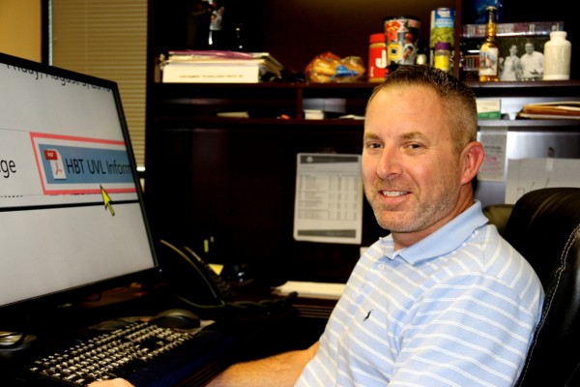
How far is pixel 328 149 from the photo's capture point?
8.32 feet

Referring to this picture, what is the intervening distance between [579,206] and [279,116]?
145cm

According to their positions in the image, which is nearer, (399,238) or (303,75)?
(399,238)

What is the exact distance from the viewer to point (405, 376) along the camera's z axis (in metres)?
1.03

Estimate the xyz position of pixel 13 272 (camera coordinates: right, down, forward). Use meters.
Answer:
(-0.52, 0.15, 1.20)

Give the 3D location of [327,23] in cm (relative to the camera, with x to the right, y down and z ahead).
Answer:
(15, -67, 252)

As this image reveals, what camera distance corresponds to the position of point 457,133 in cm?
124

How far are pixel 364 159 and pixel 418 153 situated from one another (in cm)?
14

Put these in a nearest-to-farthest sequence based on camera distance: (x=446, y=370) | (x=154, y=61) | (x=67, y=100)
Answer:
(x=446, y=370) → (x=67, y=100) → (x=154, y=61)

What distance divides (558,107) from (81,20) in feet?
6.48

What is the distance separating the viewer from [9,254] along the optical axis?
1201 mm

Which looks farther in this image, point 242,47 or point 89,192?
point 242,47

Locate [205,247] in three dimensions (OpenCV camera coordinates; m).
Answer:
(-0.33, 0.21, 2.49)

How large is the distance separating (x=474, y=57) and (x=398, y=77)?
99cm

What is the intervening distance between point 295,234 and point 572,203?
153 cm

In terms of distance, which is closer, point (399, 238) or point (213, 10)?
point (399, 238)

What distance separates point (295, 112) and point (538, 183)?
949 mm

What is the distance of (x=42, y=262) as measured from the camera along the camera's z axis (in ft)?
4.20

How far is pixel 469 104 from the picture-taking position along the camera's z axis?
4.12ft

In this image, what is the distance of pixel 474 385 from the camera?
988 mm

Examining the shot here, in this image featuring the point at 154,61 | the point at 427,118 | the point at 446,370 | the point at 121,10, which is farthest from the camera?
the point at 121,10

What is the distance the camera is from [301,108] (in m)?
2.26

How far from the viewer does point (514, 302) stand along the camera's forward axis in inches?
40.5
